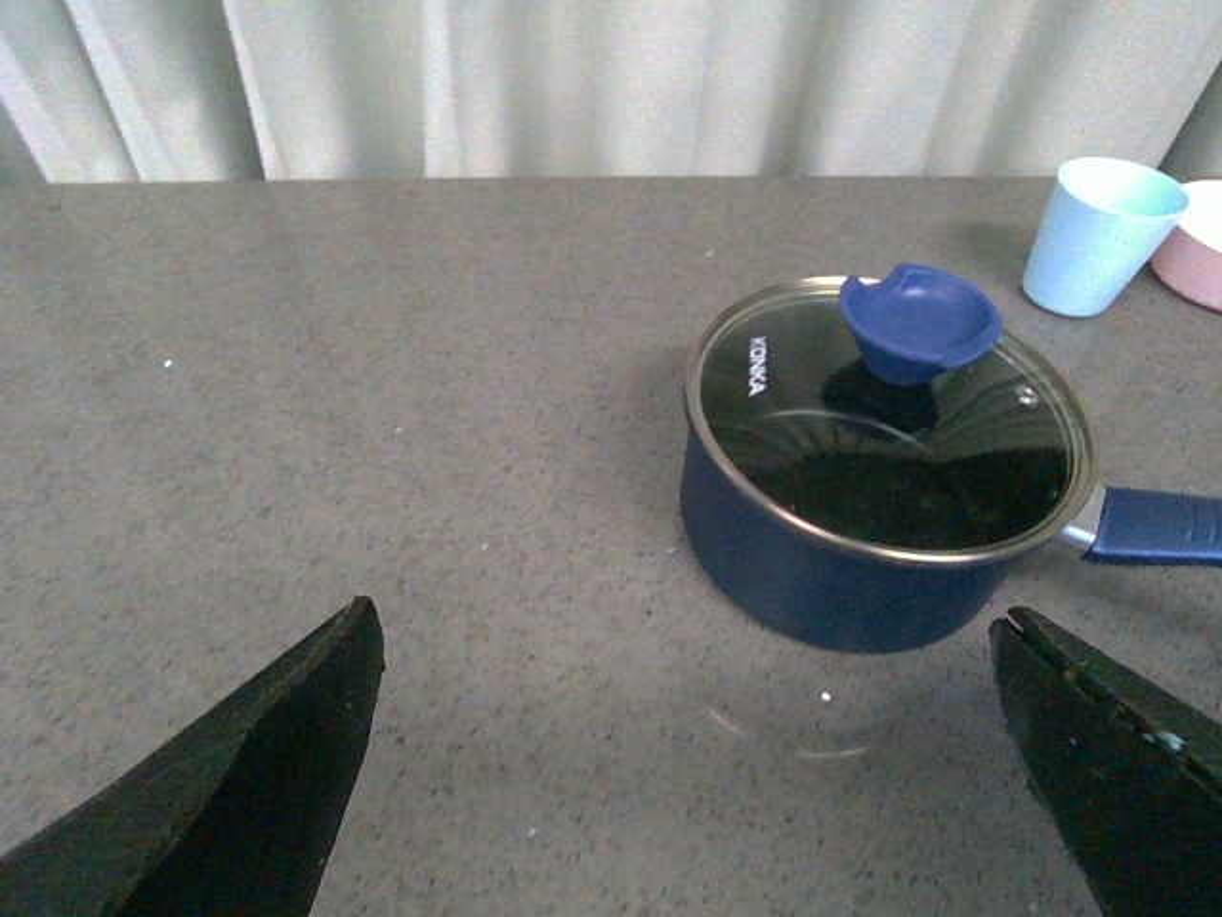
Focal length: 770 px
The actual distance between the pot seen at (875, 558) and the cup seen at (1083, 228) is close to 13 inches.
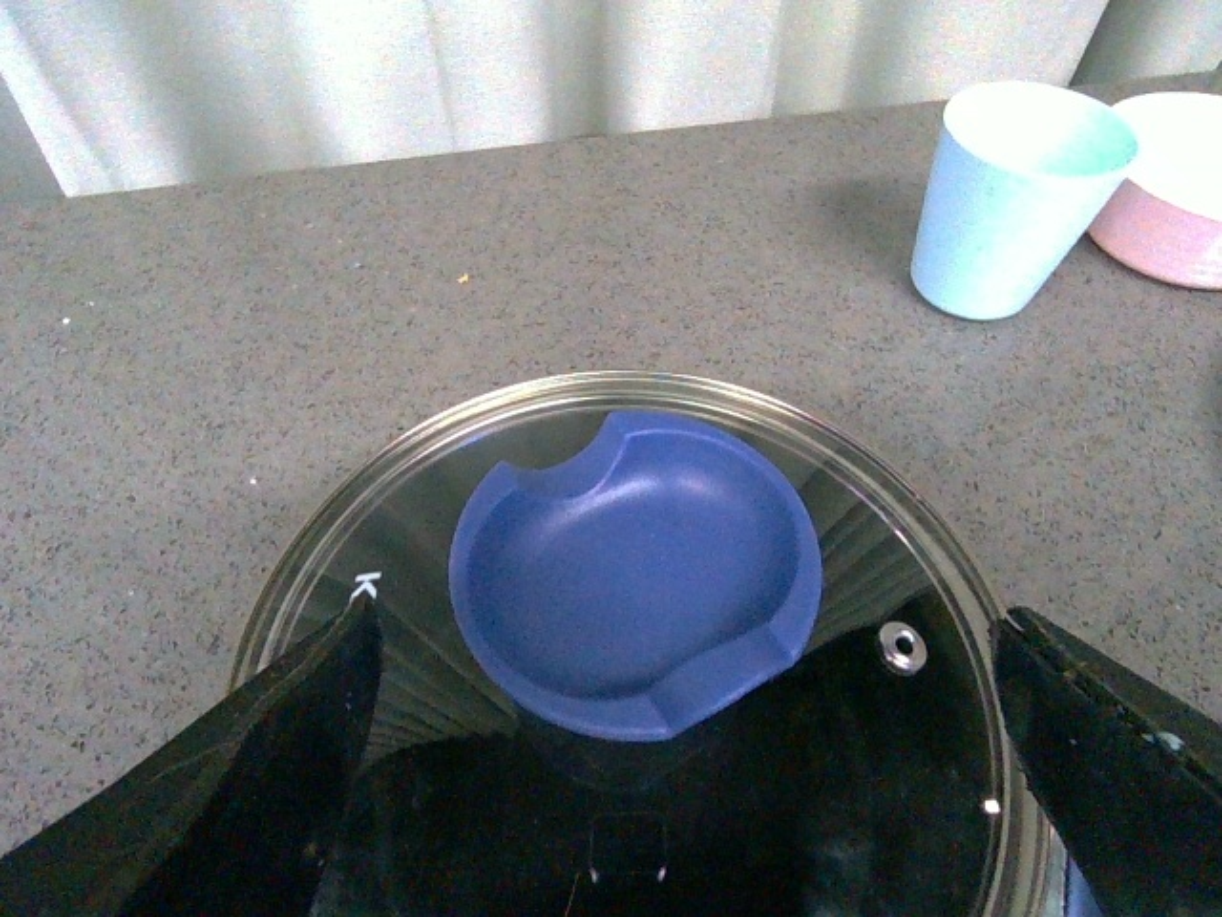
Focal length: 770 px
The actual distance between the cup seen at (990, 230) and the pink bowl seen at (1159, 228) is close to 4 inches.
